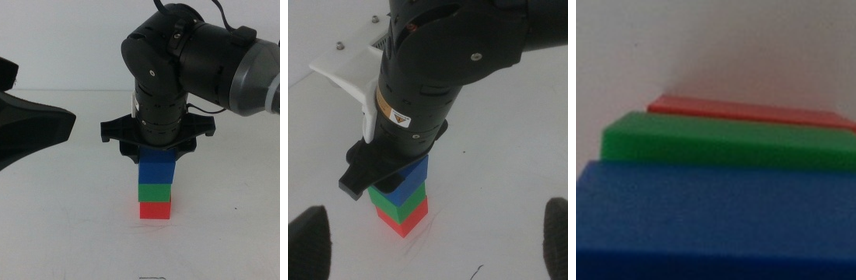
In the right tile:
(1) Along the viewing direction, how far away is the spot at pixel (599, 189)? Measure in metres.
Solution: 0.135 metres
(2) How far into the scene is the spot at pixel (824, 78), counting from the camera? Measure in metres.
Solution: 0.241 metres
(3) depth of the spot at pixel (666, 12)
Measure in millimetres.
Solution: 238 millimetres
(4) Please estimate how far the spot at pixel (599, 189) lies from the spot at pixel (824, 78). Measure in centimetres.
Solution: 11.9 centimetres
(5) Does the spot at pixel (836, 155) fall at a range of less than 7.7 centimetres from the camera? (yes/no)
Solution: no
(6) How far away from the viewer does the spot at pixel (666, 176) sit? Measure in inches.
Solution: 6.0 inches
